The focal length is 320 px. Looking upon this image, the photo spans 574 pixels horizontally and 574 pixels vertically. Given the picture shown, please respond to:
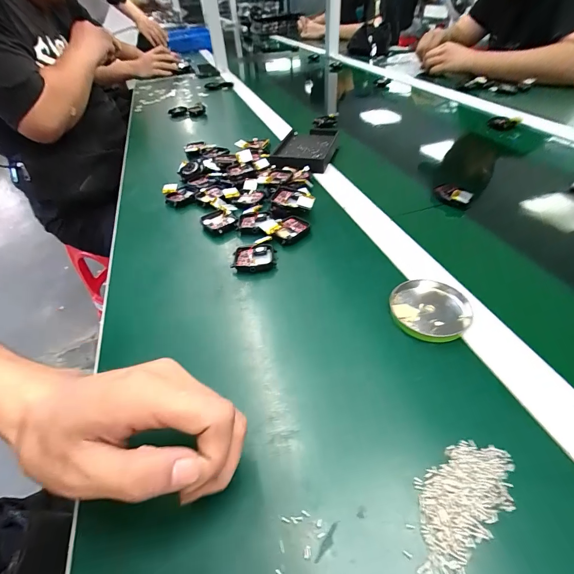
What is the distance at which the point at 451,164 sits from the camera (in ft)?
3.741

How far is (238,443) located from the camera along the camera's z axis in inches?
6.59

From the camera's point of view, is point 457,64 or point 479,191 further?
point 479,191

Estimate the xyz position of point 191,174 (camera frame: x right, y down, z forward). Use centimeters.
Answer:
(-15.2, -18.0, 51.0)

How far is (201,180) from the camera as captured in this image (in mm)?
499

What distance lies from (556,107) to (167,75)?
1161 mm

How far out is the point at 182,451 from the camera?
14.9 cm

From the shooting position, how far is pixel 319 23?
160.6 cm

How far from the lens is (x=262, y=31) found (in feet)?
5.753

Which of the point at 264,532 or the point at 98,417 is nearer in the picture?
the point at 98,417

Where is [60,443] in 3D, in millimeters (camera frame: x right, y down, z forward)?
(-104, 72, 146)

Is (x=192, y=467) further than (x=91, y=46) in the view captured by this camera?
No

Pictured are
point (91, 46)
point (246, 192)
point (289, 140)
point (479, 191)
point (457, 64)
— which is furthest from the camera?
point (479, 191)

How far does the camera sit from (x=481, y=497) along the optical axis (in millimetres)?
184

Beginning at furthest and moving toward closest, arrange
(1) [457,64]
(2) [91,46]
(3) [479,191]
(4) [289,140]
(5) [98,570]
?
(3) [479,191] > (1) [457,64] > (2) [91,46] > (4) [289,140] > (5) [98,570]

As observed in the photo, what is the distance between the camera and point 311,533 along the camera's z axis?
7.10 inches

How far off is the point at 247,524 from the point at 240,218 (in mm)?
320

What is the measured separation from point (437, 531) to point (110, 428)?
0.591 ft

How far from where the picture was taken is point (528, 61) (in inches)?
29.44

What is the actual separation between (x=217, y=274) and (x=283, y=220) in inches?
4.26

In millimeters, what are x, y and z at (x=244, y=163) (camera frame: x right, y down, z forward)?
(-67, -195, 504)

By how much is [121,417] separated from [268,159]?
453 mm

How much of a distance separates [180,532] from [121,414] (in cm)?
10.3
